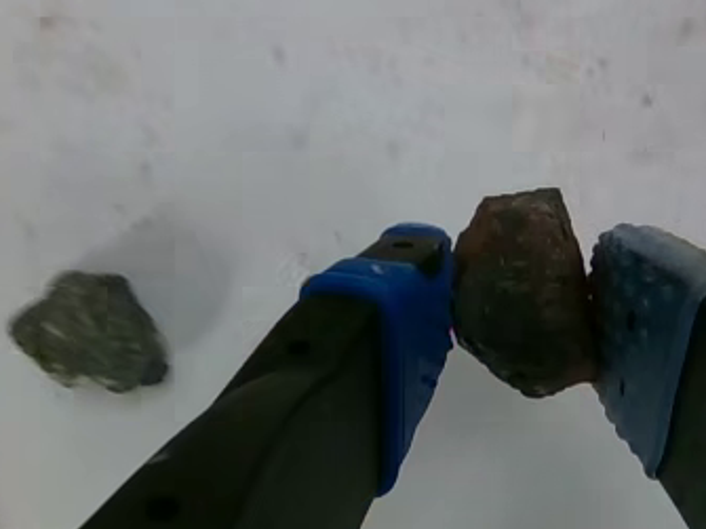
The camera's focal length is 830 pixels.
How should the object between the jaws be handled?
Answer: Grip it firmly and lower it gently.
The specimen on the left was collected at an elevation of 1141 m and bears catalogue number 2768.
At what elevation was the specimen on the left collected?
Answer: The specimen on the left was collected at an elevation of 1141 m.
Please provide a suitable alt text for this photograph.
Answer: A gripper with blue-tipped jaws holds a reddish-brown stone above a pale surface, with a greyish stone lying to the left.
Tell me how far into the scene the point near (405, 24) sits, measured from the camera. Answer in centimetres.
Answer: 14.9 centimetres
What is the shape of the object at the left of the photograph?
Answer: It is an irregular, roughly angular lump.
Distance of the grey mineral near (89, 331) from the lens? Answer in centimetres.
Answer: 14.8 centimetres
